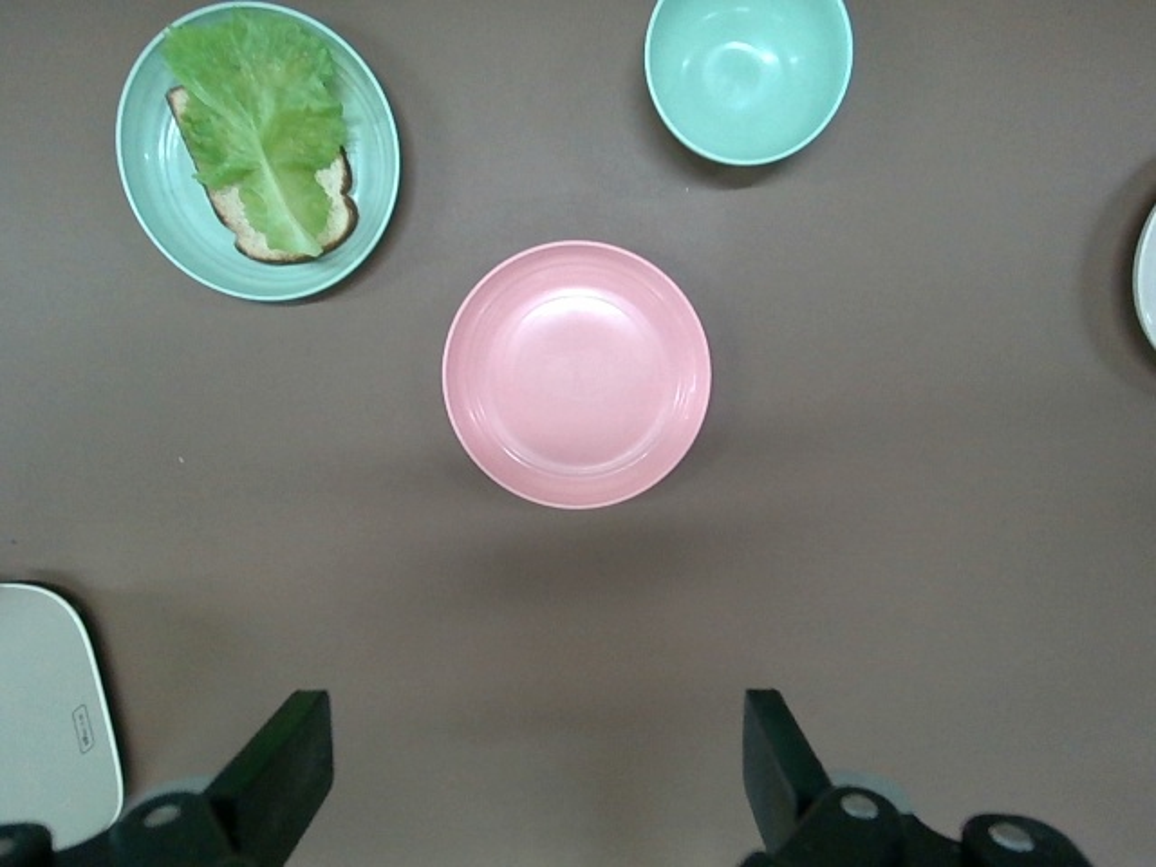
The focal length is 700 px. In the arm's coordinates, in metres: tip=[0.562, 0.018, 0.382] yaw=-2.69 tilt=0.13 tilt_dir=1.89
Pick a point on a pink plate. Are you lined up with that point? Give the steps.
Pink plate: pixel (578, 374)
Where the gripper would land: (578, 415)
Error right in the image ~ 0.002 m
Error up in the image ~ 0.031 m
Image right, in the arm's axes = (cos(yaw), sin(yaw)) = (cos(-2.69), sin(-2.69)) = (-0.900, -0.436)
Image up, in the arm's axes = (-sin(yaw), cos(yaw)) = (0.436, -0.900)
Move = error right * image right + error up * image up = 0.002 * (-0.900, -0.436) + 0.031 * (0.436, -0.900) = (0.012, -0.029) m
Target = tip + move = (0.562, 0.018) + (0.012, -0.029) = (0.574, -0.011) m
Distance to move = sqrt(0.012**2 + (-0.029)**2) = 0.031 m
Lined up (within 0.02 m)? 0.031 >= 0.02, so no
